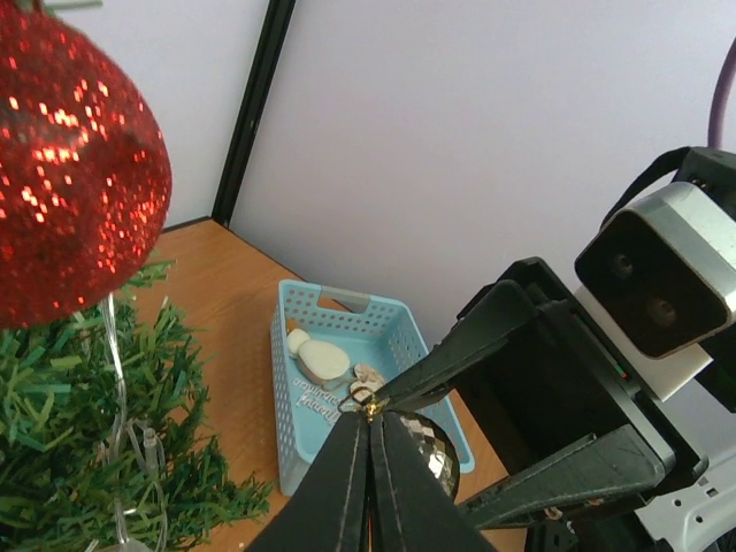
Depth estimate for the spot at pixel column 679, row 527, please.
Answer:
It's 15.7 in away.
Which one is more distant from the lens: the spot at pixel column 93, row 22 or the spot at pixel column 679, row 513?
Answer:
My answer is the spot at pixel column 93, row 22.
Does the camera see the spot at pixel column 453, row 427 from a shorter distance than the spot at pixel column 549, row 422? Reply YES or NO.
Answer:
NO
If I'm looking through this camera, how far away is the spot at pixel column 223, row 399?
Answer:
Roughly 21.2 in.
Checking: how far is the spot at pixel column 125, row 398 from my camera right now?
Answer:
Maybe 5.4 in.
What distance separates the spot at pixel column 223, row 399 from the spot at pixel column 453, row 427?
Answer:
Roughly 11.0 in in a straight line.
